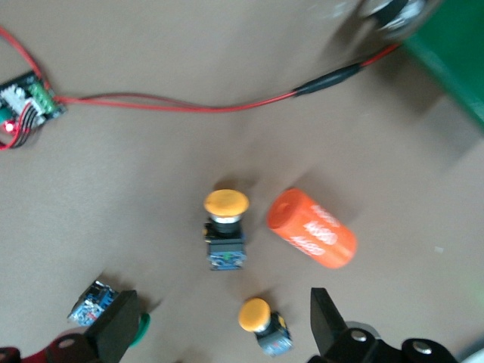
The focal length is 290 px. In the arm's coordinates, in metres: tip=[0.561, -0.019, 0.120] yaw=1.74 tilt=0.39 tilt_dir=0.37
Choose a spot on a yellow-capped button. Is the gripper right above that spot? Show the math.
Yellow-capped button: pixel (224, 202)
Where the gripper would land: (221, 199)
Error right in the image ≈ 0.002 m
Error up in the image ≈ -0.003 m
Image right, in the arm's axes = (cos(yaw), sin(yaw)) = (cos(1.74), sin(1.74)) = (-0.168, 0.986)
Image up, in the arm's axes = (-sin(yaw), cos(yaw)) = (-0.986, -0.168)
Move = error right · image right + error up · image up = 0.002 · (-0.168, 0.986) + (-0.003) · (-0.986, -0.168) = (0.003, 0.002) m
Target = tip + move = (0.561, -0.019) + (0.003, 0.002) = (0.564, -0.017) m
Length of the move = √(0.003² + 0.002²) = 0.004 m
Lined up (within 0.02 m)? 0.004 < 0.02, so yes
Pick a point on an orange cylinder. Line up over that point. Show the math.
Orange cylinder: pixel (296, 217)
Where the gripper would land: (221, 199)
Error right in the image ≈ 0.064 m
Error up in the image ≈ -0.012 m
Image right, in the arm's axes = (cos(yaw), sin(yaw)) = (cos(1.74), sin(1.74)) = (-0.168, 0.986)
Image up, in the arm's axes = (-sin(yaw), cos(yaw)) = (-0.986, -0.168)
Move = error right · image right + error up · image up = 0.064 · (-0.168, 0.986) + (-0.012) · (-0.986, -0.168) = (0.001, 0.065) m
Target = tip + move = (0.561, -0.019) + (0.001, 0.065) = (0.562, 0.046) m
Length of the move = √(0.001² + 0.065²) = 0.065 m
Already lined up (within 0.02 m)? 0.065 ≥ 0.02, so no
